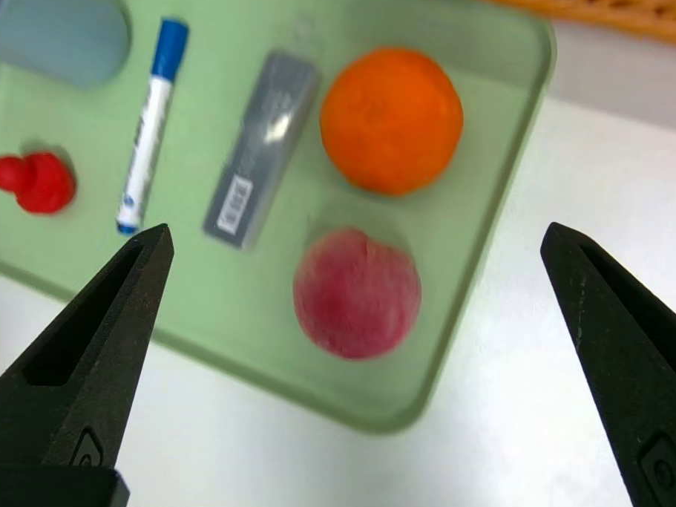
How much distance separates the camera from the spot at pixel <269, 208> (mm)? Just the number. 316
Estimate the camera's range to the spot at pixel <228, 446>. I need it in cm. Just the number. 32
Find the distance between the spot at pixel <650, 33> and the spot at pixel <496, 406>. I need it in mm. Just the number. 223
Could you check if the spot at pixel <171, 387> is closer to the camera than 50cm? Yes.
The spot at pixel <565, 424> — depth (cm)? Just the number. 28
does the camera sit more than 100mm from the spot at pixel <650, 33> Yes.
